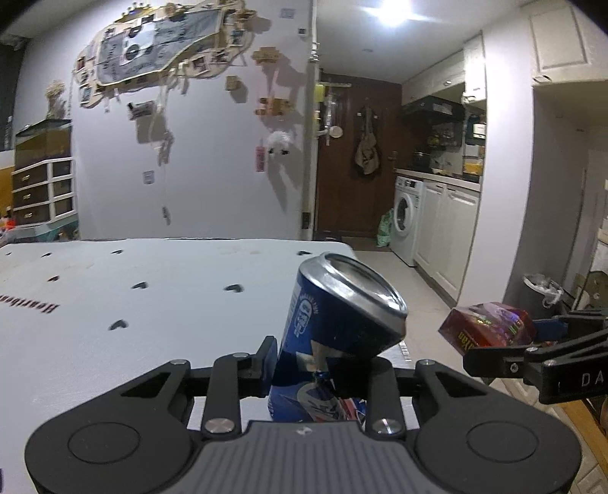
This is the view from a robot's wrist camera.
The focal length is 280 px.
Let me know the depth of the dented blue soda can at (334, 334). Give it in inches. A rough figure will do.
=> Approximately 4 inches.
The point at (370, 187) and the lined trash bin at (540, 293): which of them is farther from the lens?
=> The more distant is the point at (370, 187).
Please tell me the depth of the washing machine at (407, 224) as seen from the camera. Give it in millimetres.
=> It's about 2593 millimetres away.
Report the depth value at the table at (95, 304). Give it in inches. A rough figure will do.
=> Around 13 inches.
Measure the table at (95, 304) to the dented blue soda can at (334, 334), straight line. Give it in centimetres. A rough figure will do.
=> Best guess: 41 centimetres.
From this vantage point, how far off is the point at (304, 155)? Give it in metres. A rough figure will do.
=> Looks like 1.04 metres.
